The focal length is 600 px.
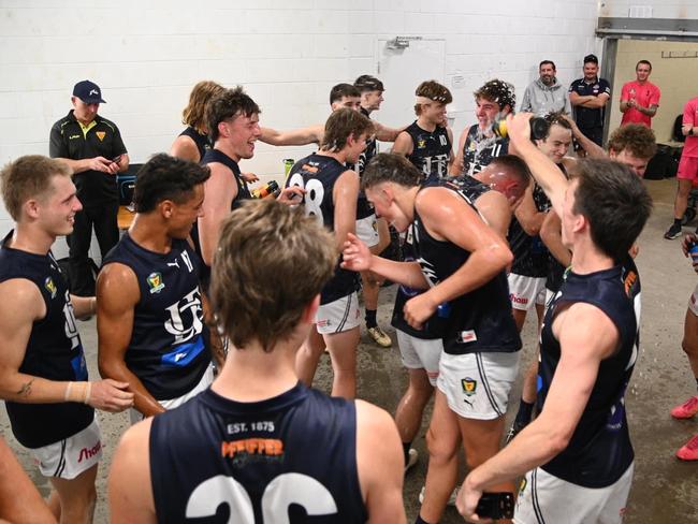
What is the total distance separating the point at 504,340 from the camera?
254 cm

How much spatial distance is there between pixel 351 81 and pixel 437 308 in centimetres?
481

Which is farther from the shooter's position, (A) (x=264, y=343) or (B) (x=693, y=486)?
(B) (x=693, y=486)

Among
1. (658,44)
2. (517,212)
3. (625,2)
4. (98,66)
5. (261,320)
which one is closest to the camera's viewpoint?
(261,320)

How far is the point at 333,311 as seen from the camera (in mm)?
3422

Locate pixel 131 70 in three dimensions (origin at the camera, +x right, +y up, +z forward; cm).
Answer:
(-207, 183, 567)

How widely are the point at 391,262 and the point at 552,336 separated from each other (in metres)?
0.97

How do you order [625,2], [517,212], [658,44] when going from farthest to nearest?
[658,44] > [625,2] > [517,212]

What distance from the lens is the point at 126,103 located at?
18.8 ft

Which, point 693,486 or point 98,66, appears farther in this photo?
point 98,66

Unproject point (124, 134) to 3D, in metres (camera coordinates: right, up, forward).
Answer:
(-2.20, 1.24, 5.81)

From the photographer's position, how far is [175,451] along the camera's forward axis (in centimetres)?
121

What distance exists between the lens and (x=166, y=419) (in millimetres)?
1241

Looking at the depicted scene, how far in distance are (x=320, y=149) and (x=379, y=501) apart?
2.62 metres

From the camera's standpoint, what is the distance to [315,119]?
6637 mm

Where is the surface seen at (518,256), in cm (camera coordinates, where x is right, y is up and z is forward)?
(112, 4, 394)

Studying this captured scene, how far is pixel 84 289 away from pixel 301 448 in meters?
4.85

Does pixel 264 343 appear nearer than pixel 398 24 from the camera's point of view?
Yes

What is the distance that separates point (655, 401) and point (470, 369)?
6.83 ft

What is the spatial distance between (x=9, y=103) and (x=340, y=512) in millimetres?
5383

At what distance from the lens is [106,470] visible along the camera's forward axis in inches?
131

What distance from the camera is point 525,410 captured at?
137 inches

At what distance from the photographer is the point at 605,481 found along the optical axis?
6.42ft
